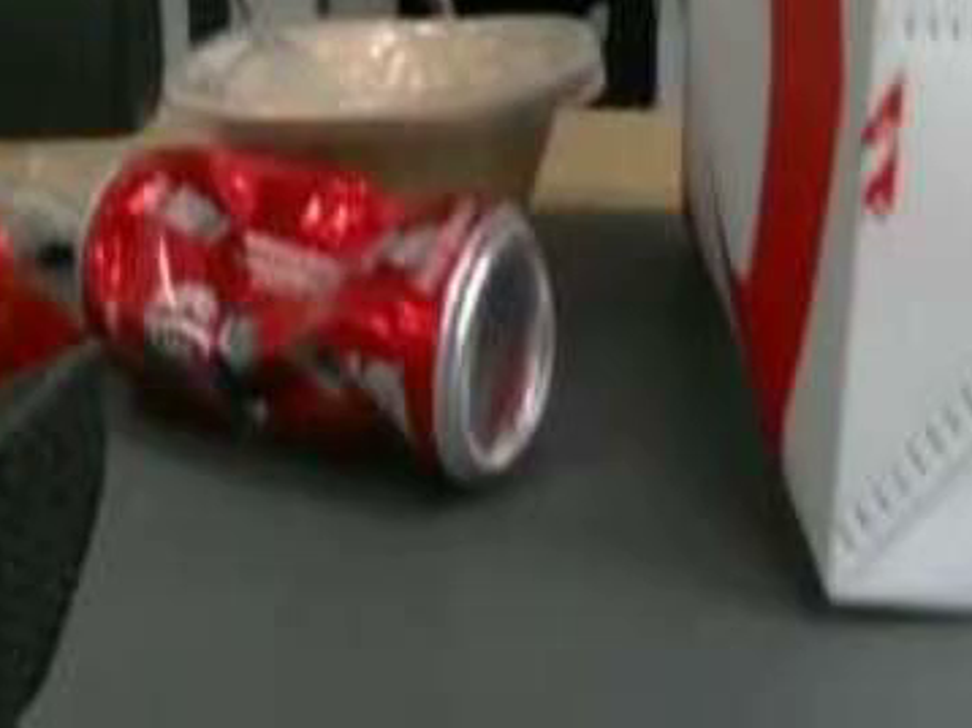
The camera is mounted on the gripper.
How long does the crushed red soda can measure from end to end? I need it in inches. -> 5.7in
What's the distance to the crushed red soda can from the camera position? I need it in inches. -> 13.6in
